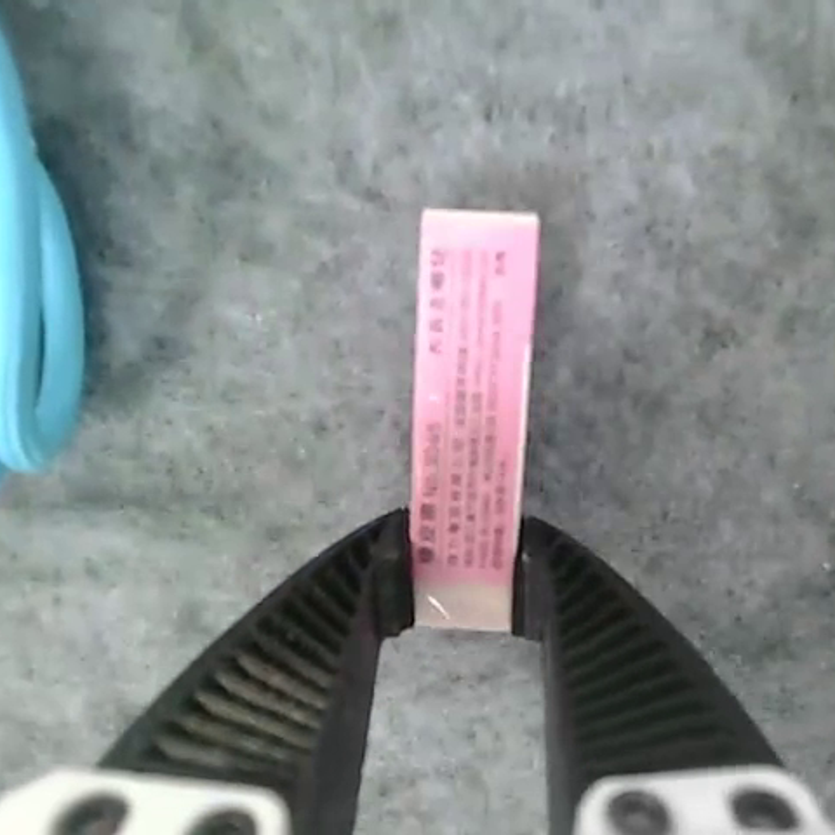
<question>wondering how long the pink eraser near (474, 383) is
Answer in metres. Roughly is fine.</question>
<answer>At full length, the pink eraser near (474, 383) measures close to 0.06 metres.</answer>
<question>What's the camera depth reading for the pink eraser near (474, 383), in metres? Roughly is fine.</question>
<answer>The distance from the camera to the pink eraser near (474, 383) is 0.11 metres.</answer>
